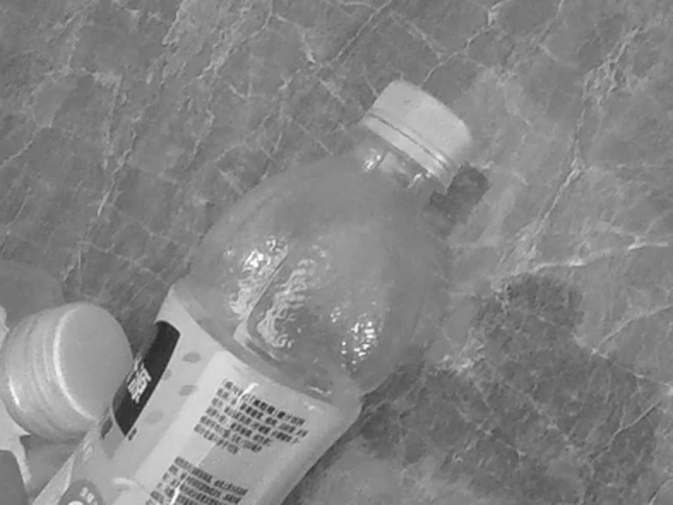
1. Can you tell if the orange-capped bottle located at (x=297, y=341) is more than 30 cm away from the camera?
no
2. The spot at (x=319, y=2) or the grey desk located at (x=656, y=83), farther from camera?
the spot at (x=319, y=2)
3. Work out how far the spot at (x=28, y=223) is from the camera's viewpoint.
25.7 cm
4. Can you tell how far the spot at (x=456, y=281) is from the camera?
21.1 cm
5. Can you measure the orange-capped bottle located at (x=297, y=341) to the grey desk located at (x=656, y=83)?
13.5 cm
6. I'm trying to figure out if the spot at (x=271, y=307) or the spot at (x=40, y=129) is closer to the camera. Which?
the spot at (x=271, y=307)
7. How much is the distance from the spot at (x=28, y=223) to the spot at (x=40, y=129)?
3.7 cm
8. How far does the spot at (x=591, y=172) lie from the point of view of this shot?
20.3 cm
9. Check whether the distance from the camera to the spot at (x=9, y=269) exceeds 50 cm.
no
